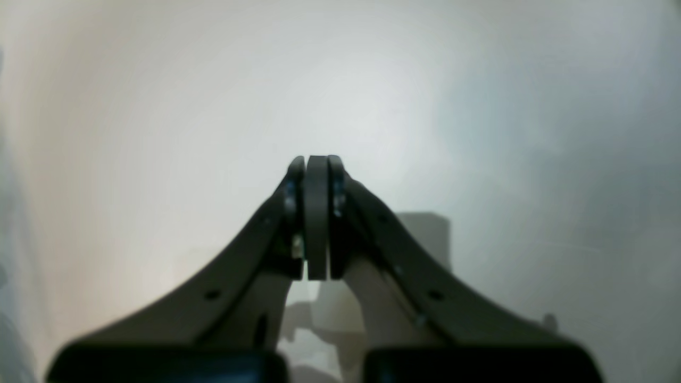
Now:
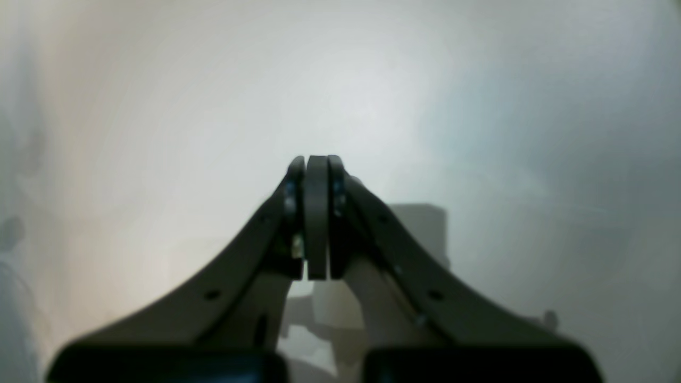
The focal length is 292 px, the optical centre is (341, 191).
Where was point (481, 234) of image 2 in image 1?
[483, 242]
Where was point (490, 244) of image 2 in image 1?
[492, 252]
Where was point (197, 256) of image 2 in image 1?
hidden
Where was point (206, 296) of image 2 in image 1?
on the gripper
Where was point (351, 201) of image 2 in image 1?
on the gripper
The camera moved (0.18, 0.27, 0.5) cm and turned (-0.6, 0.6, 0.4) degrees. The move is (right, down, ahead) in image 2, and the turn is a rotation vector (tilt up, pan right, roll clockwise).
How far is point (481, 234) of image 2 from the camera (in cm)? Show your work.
Match in image 1: (483, 242)
Lens distortion: small
Without the rotation = (483, 242) rotated by (0.6, -0.6, -0.4) degrees = (479, 238)
Disparity in y = 238 - 234 = 4 px, too small to triangulate
Depth ≈ 15.0 cm
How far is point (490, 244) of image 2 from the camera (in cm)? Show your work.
Match in image 1: (492, 252)
Lens distortion: small
Without the rotation = (492, 252) rotated by (0.6, -0.6, -0.4) degrees = (488, 247)
Disparity in y = 247 - 244 = 3 px, too small to triangulate
Depth ≈ 15.0 cm
